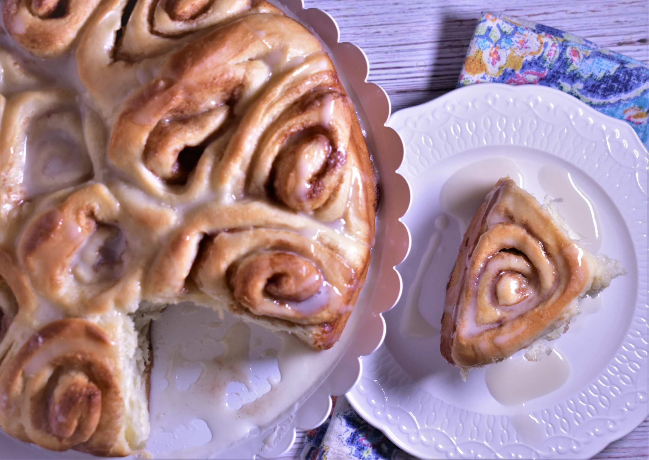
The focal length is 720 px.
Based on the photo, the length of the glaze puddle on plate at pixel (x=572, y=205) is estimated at 5.9 centimetres.
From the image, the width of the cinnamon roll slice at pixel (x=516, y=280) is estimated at 7.4 centimetres.
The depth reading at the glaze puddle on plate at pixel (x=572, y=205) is 43.0 centimetres.
